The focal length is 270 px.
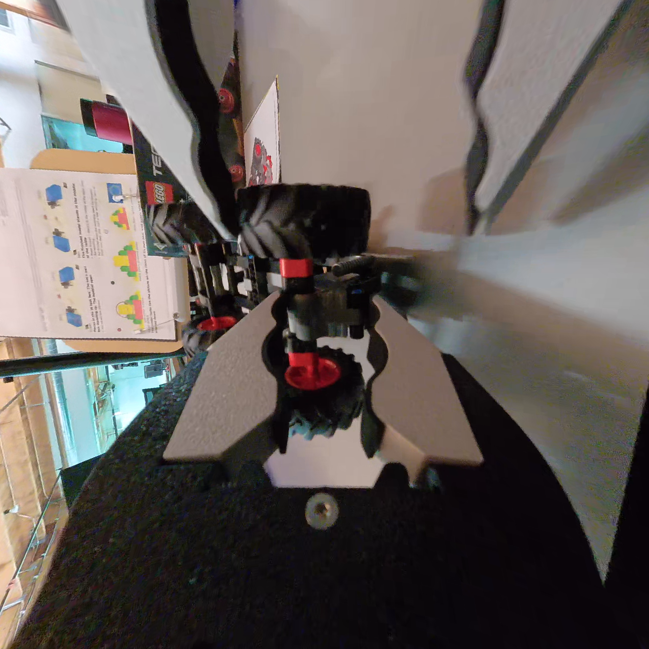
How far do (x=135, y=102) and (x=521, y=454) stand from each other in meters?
0.127

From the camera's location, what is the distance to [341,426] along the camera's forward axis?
0.422ft

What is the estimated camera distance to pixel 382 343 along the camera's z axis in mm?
99

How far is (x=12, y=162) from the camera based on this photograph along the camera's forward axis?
15.812 ft

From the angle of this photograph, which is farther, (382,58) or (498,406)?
(382,58)

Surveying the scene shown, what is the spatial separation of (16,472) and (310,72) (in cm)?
749.0

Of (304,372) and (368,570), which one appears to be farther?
(304,372)

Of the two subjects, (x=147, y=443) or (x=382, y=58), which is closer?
(x=147, y=443)

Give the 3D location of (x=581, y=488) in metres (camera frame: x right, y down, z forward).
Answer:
(0.102, 0.065, 0.108)

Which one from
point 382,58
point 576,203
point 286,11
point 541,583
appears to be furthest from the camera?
point 286,11

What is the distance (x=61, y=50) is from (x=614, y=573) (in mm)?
8485

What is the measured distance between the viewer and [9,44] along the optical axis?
4.578 m

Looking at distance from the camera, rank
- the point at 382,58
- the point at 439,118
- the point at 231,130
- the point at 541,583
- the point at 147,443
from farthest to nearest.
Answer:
the point at 231,130
the point at 382,58
the point at 439,118
the point at 147,443
the point at 541,583

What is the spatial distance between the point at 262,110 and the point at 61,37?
25.717 feet

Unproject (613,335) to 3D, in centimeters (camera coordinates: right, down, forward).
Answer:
(10.2, 0.4, 9.6)

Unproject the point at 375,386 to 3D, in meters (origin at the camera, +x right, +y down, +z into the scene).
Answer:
(0.015, 0.018, 0.081)

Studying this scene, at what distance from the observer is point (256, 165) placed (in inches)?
14.78

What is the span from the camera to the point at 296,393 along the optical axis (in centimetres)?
12.6

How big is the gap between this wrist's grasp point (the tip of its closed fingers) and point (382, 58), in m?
0.161

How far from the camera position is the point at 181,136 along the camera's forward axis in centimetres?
7.4

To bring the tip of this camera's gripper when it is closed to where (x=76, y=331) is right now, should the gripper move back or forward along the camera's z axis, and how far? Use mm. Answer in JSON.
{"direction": "forward", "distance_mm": 347}

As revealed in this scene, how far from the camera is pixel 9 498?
181.46 inches

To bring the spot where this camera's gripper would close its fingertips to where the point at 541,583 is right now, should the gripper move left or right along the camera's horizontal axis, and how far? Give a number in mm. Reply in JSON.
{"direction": "right", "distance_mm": 33}

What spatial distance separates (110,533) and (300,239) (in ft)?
0.295

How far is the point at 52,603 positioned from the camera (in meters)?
0.043

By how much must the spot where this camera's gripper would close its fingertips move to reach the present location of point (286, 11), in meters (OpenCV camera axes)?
(-0.038, -0.295, 0.116)

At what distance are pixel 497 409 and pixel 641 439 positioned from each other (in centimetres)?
6.6
